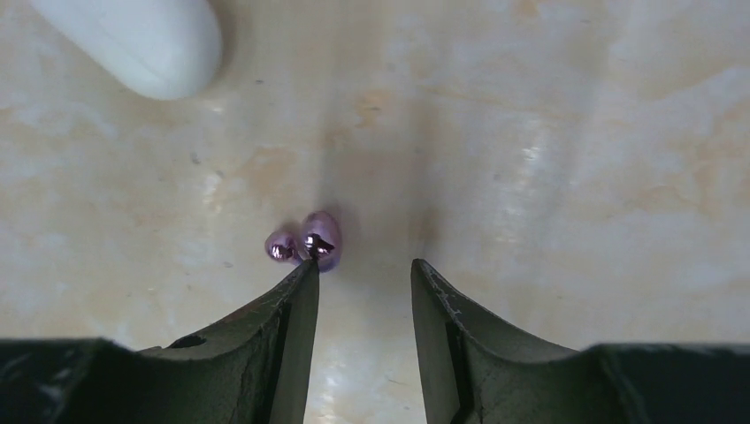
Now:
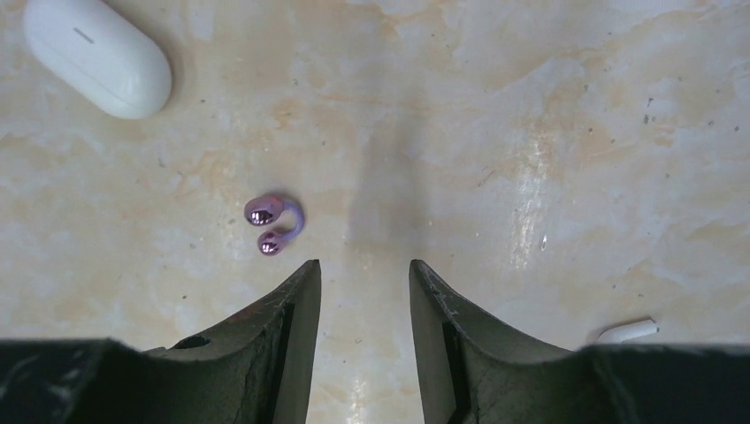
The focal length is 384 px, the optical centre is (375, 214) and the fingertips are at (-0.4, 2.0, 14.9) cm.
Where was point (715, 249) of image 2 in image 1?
out of view
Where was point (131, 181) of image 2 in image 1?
[151, 178]
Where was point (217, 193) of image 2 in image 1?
[268, 202]
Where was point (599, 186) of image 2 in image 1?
out of view
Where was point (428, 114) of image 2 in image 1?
[561, 124]
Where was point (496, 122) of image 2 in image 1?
[646, 141]
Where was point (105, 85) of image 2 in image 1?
[136, 52]
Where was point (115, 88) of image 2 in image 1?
[147, 58]
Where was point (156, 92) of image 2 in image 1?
[199, 66]
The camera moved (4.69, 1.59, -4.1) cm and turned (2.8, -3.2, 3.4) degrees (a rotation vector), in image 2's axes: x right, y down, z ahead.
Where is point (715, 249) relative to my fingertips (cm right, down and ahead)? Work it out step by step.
Match in image 1: out of view, so can't triangulate
Depth by eye ≈ 16.9 cm
Right of the camera ≈ 15.2 cm
Down from the camera ≈ 1.6 cm
From the fingertips = (right, down, depth) − fingertips = (15.2, 1.6, 16.9) − (-0.4, 2.0, 14.9) = (15.6, -0.4, 2.0) cm
Would the fingertips close on that exact spot? no
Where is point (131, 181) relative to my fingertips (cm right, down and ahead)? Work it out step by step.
Match in image 1: (151, 178)
Lens distortion: small
With the camera's turn undone = (151, 178) rotated by (-2.8, 3.2, -3.4) degrees = (178, 210)
Disparity in x = 178 − 131 = 47 px
Pixels from centre = 178 − 375 = -197 px
Depth = (focal length × move right − pixels from centre × move ahead) ÷ disparity = (384 × 4.69 − (-197) × (-4.1)) ÷ 47 = (1800.96 − 807.7) ÷ 47 = 993.26 ÷ 47 = 21.1 cm
Right of the camera ≈ -13.6 cm
Down from the camera ≈ -1.8 cm
From the fingertips = (right, down, depth) − fingertips = (-13.6, -1.8, 21.1) − (-0.4, 2.0, 14.9) = (-13.2, -3.8, 6.2) cm
Would the fingertips close on that exact spot? no
